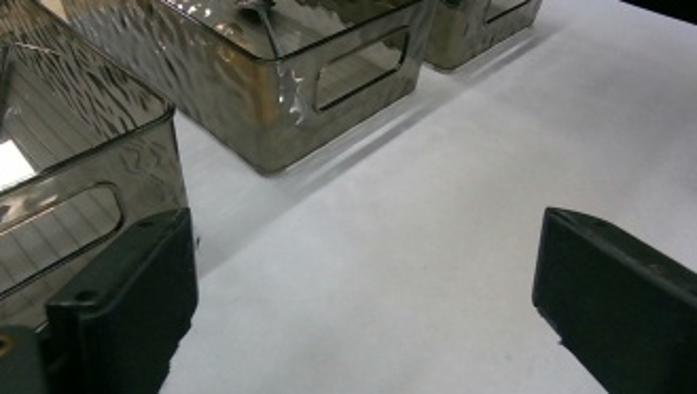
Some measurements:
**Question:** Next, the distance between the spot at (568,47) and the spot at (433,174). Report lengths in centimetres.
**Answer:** about 23.6 cm

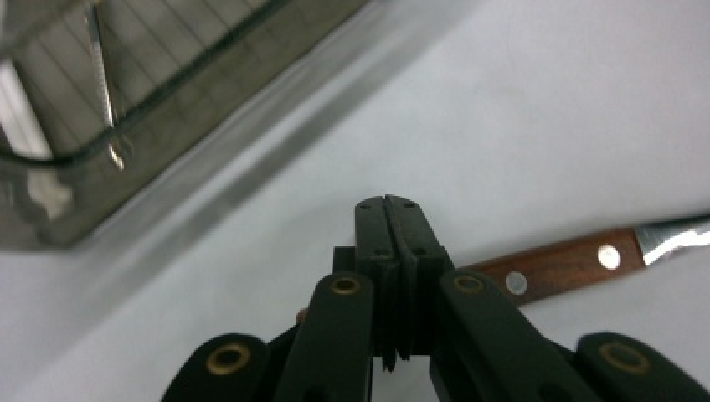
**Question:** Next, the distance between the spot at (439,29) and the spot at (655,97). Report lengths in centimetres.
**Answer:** about 7.3 cm

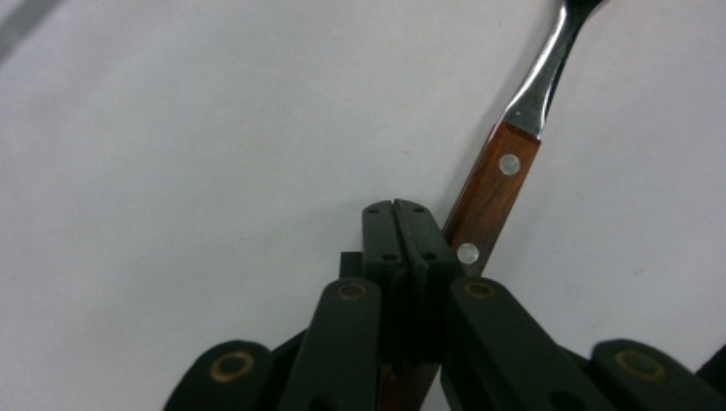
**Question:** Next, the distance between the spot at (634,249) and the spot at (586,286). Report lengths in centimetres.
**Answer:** about 1.9 cm

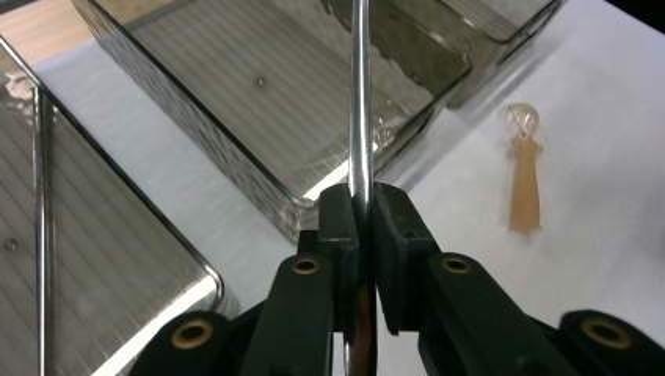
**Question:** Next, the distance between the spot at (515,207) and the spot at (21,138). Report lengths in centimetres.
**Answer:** about 36.2 cm

